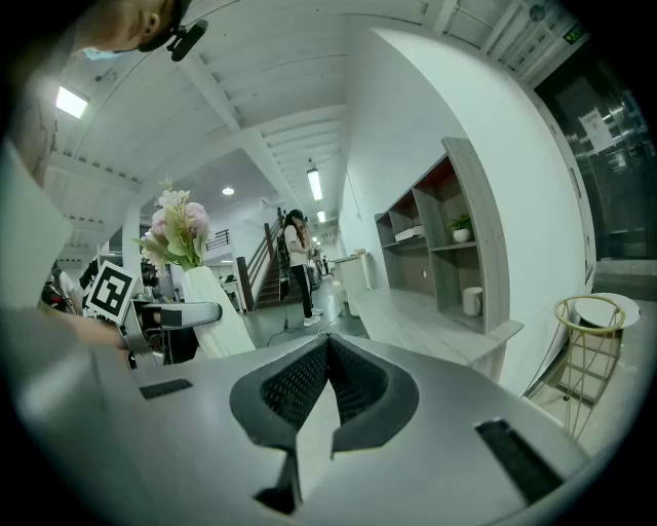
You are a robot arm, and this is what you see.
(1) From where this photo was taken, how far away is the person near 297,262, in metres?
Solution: About 1.962 m.
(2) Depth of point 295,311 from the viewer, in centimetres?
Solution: About 257.9 cm.
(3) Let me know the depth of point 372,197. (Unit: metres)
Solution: About 1.562 m.
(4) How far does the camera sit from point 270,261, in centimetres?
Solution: About 356.7 cm.
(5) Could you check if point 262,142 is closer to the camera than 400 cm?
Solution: Yep.
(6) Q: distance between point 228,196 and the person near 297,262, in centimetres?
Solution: About 269.5 cm.
